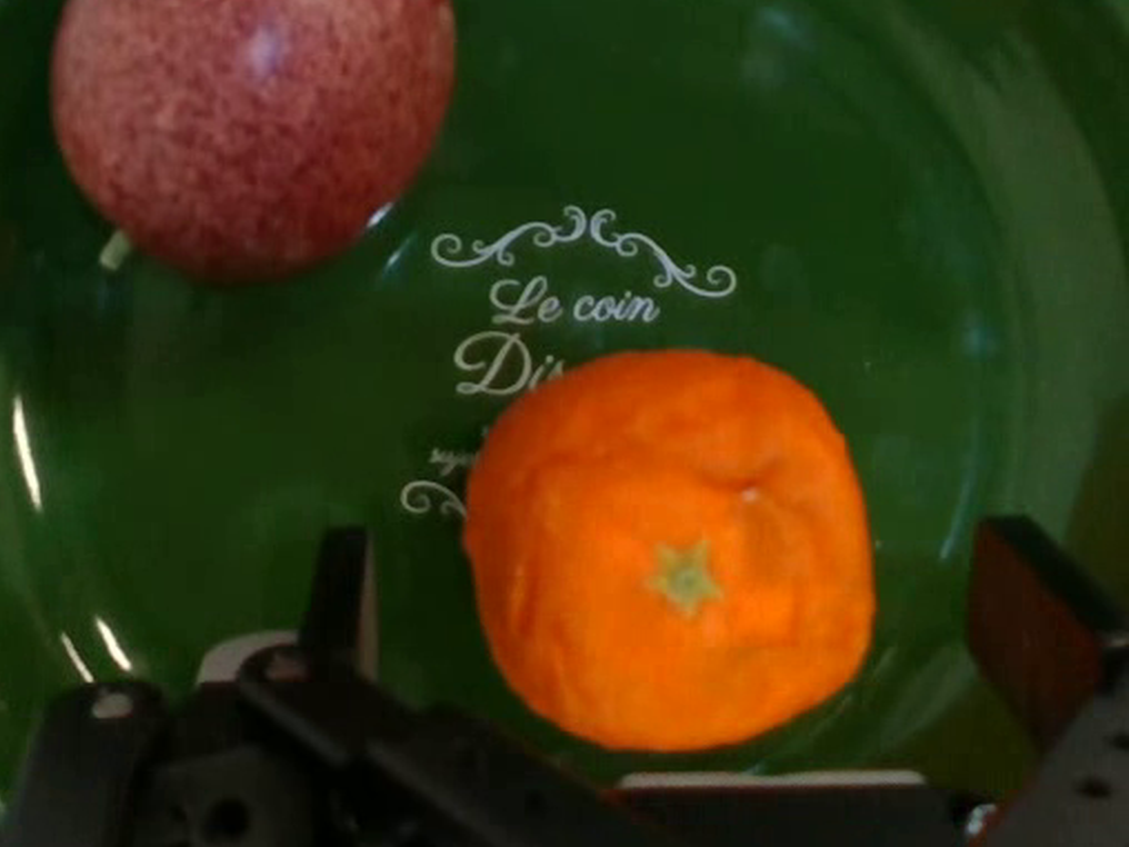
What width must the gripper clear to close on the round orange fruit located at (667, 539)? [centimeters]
It measures about 5.7 cm.

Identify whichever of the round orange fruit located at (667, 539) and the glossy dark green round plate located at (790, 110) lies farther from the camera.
The glossy dark green round plate is more distant.

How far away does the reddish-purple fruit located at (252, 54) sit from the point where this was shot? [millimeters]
The depth is 179 mm.

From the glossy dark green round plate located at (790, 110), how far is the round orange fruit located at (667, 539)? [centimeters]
About 9.4 cm.

